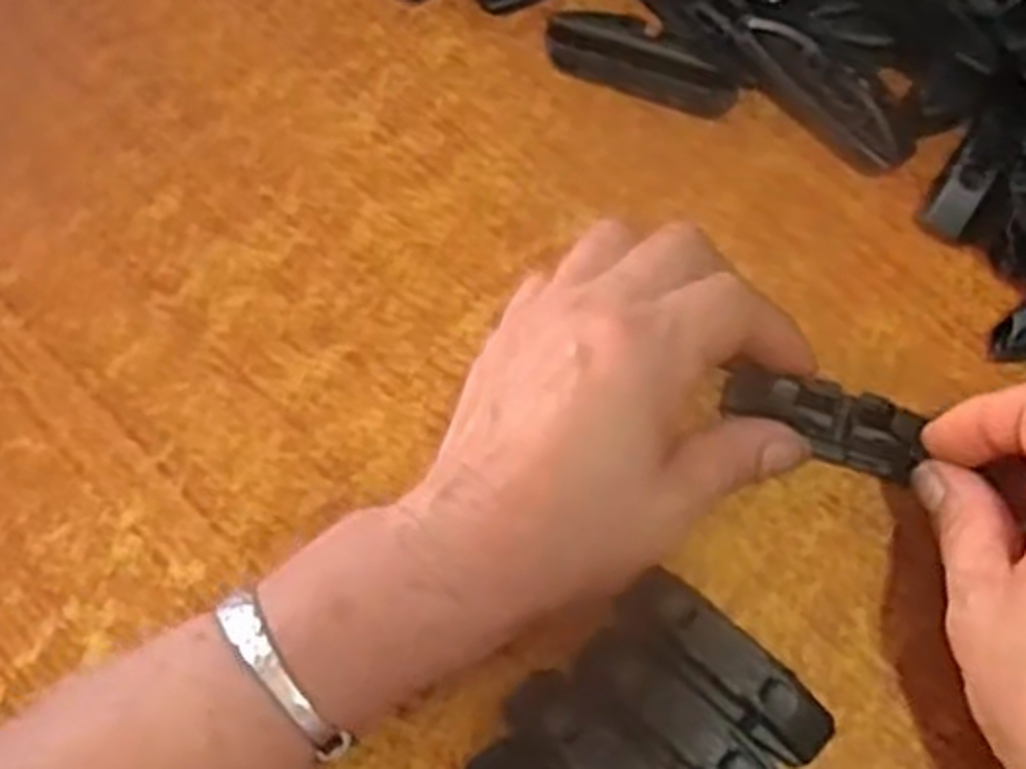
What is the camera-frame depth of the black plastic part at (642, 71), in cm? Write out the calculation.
Edges: (545, 27), (738, 93)
Physical span across the line of sight ≈ 7.3 cm
Span in pixels = sqrt((738 - 545)^2 + (93 - 27)^2) = 204 px
Focal length ≈ 1260 px
Distance = focal length * physical span / span in pixels = 1260 * 7.3 / 204 = 45.1 cm
